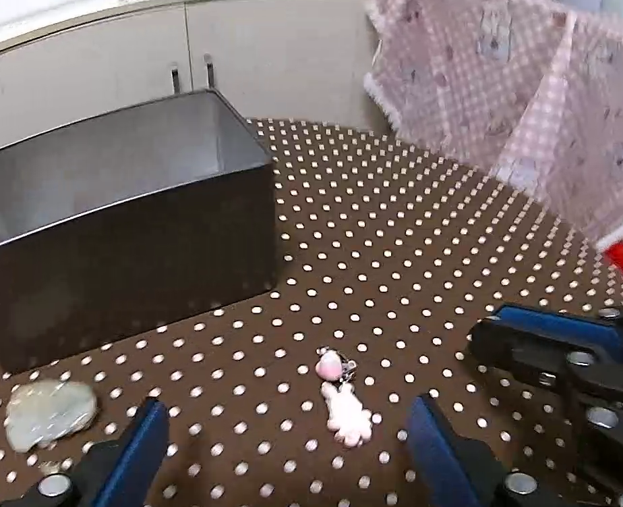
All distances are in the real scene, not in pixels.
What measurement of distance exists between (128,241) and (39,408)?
77 mm

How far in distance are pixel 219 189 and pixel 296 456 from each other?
9.9cm

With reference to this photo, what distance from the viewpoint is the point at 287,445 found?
5.45 inches

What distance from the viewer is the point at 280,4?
73.4 centimetres

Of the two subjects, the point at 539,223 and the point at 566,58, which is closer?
the point at 539,223

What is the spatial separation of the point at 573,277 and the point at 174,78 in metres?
0.766

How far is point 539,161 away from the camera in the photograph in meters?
0.578

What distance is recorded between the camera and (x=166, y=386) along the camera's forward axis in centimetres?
15.3

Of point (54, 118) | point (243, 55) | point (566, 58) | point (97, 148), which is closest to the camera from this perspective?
point (97, 148)

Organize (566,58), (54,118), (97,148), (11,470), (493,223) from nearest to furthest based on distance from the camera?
(11,470)
(97,148)
(493,223)
(566,58)
(54,118)

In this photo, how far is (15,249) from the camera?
0.117 meters

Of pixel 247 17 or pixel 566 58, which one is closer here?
pixel 566 58

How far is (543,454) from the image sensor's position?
135 mm

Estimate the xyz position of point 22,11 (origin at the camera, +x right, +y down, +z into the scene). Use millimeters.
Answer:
(-772, -698, 802)

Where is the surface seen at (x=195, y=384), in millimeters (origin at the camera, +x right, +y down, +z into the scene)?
(-46, 51, 155)

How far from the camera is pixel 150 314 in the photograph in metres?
0.168

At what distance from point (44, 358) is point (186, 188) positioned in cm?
10.1

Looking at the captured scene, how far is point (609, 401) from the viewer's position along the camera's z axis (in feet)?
0.282

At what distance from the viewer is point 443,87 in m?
0.787

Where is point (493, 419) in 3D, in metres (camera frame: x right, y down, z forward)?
(0.075, 0.065, 0.148)

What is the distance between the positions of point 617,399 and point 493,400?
0.074 meters

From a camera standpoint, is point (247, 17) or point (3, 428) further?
point (247, 17)

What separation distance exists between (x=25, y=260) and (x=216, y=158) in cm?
13.2
